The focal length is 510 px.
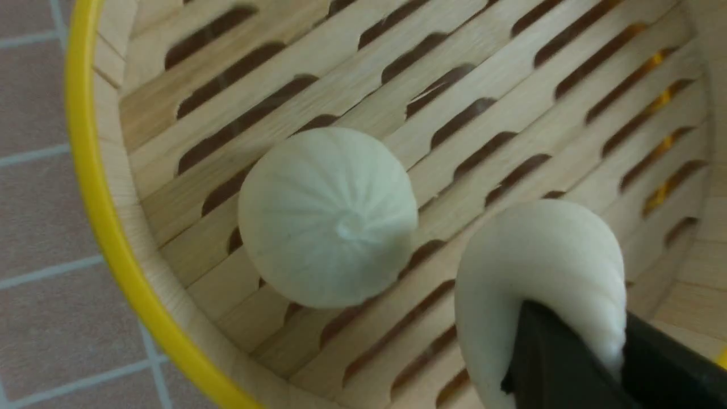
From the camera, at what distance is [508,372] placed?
12.0cm

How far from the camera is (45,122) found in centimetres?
18.9

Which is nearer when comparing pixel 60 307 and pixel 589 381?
pixel 589 381

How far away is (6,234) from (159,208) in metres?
0.078

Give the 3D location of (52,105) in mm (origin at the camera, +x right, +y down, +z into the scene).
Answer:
(-116, -39, 190)

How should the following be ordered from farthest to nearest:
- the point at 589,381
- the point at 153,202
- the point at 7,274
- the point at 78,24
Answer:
the point at 7,274
the point at 153,202
the point at 78,24
the point at 589,381

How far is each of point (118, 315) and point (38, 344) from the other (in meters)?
0.028

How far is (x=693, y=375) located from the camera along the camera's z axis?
0.280 feet

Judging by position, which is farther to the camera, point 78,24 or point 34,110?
point 34,110

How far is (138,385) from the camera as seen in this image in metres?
0.191

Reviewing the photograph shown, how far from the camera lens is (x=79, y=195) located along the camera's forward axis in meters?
0.190

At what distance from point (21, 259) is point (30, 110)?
0.178 feet

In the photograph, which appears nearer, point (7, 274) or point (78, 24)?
point (78, 24)

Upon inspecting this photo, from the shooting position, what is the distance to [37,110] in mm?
189

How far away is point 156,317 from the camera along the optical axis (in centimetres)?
12.2

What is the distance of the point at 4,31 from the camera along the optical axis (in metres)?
0.188

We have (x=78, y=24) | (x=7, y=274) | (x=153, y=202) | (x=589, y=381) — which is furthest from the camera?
(x=7, y=274)

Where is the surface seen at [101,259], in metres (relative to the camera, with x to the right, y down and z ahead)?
(-0.098, 0.018, 0.191)

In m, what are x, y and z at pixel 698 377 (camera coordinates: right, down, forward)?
(0.054, 0.027, 0.085)

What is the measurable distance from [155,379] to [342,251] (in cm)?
10.2

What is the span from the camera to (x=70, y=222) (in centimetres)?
18.9

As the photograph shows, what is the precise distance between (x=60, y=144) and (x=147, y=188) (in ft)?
0.221

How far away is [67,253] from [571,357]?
175mm
